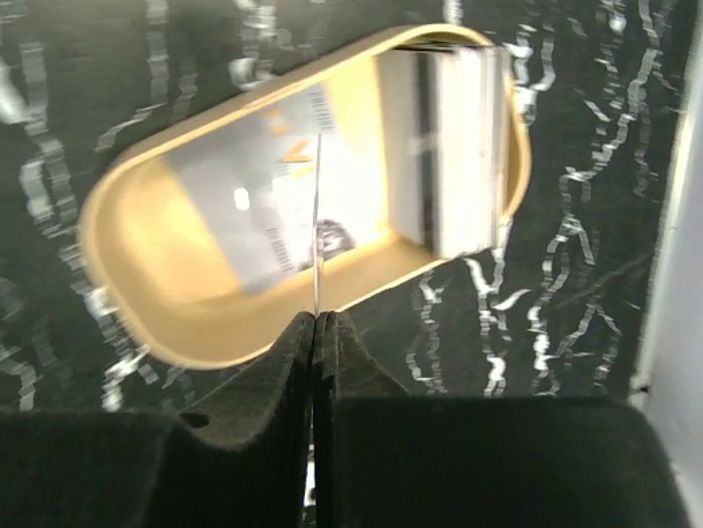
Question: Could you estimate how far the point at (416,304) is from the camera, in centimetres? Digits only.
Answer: 31.1

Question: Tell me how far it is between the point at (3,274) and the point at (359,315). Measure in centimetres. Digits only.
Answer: 17.7

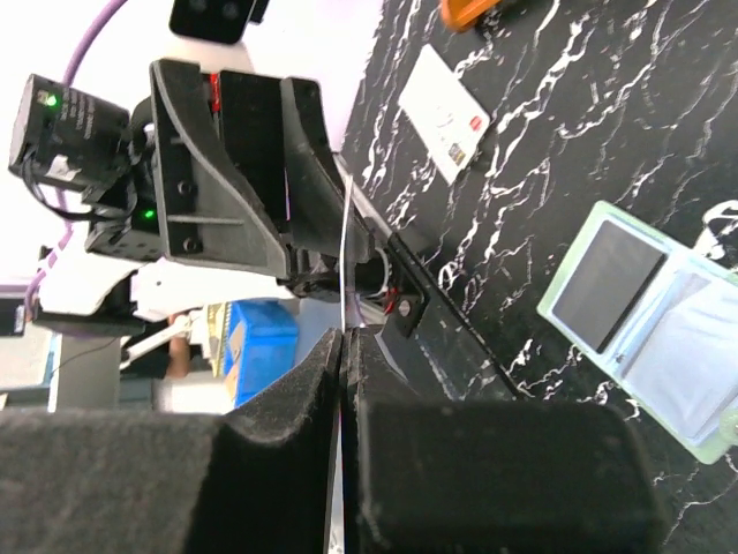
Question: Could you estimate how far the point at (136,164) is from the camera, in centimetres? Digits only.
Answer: 29.5

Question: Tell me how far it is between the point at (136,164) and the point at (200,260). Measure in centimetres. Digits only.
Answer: 11.2

